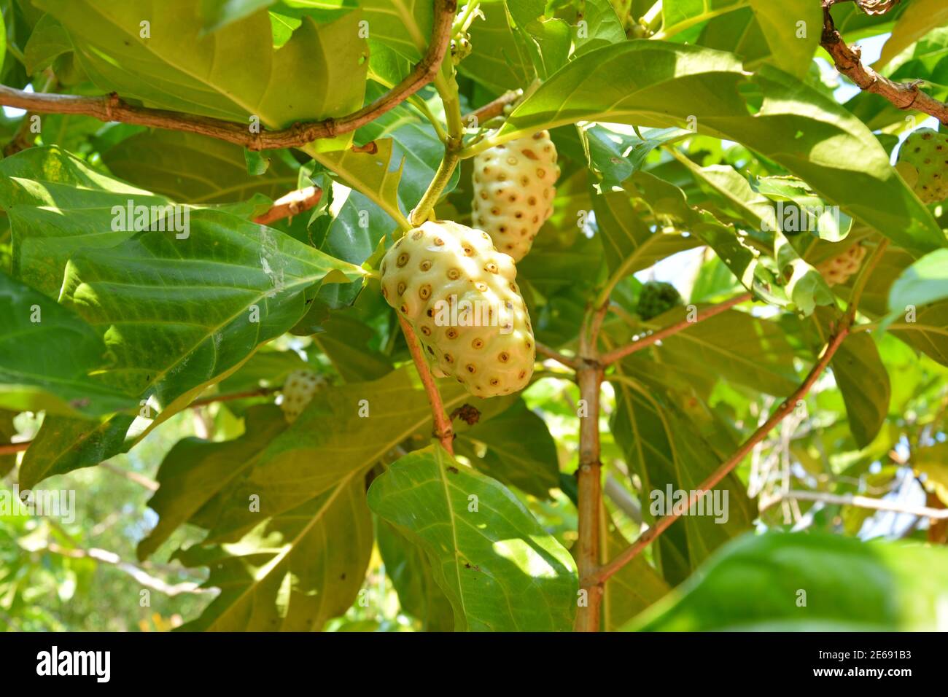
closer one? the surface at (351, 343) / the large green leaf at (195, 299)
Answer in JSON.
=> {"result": "large green leaf at (195, 299)"}
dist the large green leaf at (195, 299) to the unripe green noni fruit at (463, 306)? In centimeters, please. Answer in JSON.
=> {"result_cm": 10.6}
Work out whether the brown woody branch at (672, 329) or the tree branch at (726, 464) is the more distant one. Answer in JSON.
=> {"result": "brown woody branch"}
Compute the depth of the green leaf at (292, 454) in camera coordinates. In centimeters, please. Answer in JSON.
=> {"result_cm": 66.7}
